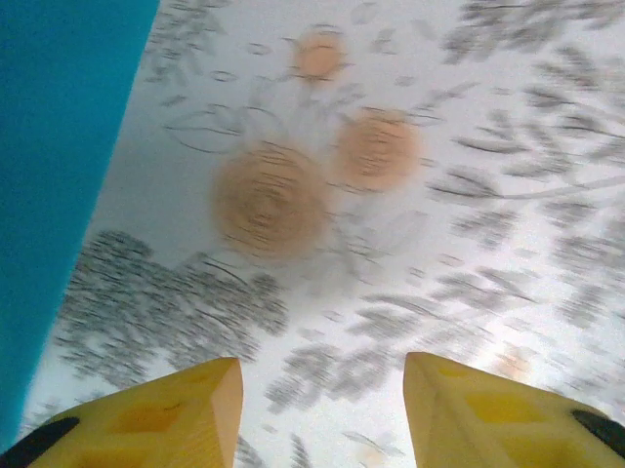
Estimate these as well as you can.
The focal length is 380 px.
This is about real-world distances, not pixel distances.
Input: Distance from point (319, 53) to point (463, 197)?
Output: Approx. 2.9 inches.
Input: What depth would a depth sensor at the camera report for point (221, 393)?
Output: Approx. 3.1 inches.
Input: distance camera point (508, 59)
Output: Approx. 5.4 inches.
